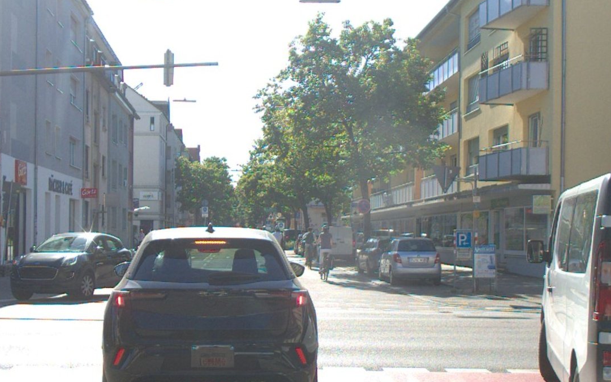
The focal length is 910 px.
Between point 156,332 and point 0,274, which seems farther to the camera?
point 0,274

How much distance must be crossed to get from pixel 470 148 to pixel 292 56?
9.60 m

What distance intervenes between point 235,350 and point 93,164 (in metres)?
44.4

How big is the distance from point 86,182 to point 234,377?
1682 inches

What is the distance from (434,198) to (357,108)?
640 inches

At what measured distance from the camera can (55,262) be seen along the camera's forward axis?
20.2 m

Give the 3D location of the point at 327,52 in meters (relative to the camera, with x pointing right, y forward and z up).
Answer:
(0.95, 39.79, 5.65)

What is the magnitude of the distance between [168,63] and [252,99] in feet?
160

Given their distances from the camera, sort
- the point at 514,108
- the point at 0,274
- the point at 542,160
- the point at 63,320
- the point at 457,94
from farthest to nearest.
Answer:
the point at 457,94 → the point at 514,108 → the point at 542,160 → the point at 0,274 → the point at 63,320

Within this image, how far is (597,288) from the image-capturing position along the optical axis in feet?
20.7

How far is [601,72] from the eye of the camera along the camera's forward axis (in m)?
31.8

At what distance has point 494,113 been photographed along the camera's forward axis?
126ft

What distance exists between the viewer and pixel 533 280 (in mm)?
30473

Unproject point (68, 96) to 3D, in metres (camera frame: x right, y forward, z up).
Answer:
(-11.01, 42.00, 4.18)

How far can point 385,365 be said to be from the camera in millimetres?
10542

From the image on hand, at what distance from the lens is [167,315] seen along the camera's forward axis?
6992mm

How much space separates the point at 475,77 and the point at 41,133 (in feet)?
64.3

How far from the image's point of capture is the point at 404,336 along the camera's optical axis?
13358 mm

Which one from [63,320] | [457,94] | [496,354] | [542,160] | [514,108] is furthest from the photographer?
[457,94]

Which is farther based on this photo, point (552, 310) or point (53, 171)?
point (53, 171)

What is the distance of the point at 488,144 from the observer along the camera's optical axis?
129 ft

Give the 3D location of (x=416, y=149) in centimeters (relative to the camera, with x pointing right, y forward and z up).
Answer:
(542, 4537, 193)

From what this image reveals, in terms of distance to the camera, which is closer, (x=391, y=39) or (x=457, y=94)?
(x=391, y=39)
